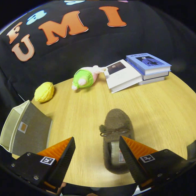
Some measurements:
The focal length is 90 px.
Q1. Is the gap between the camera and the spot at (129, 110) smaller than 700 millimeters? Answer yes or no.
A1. yes

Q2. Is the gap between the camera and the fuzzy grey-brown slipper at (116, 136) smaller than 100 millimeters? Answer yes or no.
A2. no

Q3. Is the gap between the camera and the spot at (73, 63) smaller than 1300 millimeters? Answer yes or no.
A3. yes

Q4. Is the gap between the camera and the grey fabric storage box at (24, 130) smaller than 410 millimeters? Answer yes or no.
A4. yes

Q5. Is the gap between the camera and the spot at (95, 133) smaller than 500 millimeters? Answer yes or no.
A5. yes

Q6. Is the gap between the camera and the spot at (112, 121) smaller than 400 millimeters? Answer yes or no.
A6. yes

